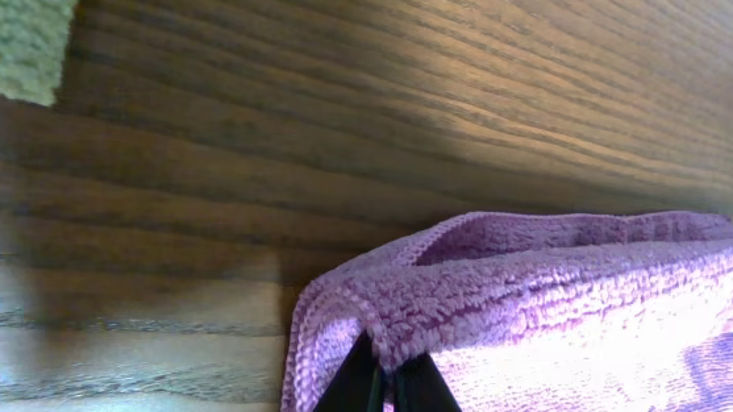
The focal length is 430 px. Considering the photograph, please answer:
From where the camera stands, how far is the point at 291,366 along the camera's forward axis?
0.12m

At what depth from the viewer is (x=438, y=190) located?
0.461 ft

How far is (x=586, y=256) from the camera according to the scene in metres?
0.12

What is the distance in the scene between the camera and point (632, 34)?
18.4 centimetres

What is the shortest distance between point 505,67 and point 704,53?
0.512ft

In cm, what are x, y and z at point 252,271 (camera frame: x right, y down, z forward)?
(-3.0, 1.7, 11.3)

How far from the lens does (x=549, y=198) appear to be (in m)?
0.17

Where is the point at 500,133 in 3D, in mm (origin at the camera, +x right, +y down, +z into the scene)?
(48, -26, 151)

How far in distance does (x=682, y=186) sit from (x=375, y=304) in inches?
8.98

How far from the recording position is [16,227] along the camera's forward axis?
8.8 cm

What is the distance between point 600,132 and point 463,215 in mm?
89

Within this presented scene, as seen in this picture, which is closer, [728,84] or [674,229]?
[674,229]

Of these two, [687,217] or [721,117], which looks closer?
[687,217]

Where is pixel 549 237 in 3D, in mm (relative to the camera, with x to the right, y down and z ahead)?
(70, 12, 160)

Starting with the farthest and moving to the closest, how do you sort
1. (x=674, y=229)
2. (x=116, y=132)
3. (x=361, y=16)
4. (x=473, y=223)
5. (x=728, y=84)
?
(x=728, y=84), (x=674, y=229), (x=473, y=223), (x=361, y=16), (x=116, y=132)

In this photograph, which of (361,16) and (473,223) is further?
(473,223)

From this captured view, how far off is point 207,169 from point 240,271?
27mm

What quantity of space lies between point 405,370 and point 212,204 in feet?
0.20

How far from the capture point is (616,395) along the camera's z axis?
0.19 m

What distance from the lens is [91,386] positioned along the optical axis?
0.10 metres

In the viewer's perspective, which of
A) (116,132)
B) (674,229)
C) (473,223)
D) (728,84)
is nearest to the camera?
(116,132)

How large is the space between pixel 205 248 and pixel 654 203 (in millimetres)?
218

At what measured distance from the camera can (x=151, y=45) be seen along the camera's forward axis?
0.10 meters
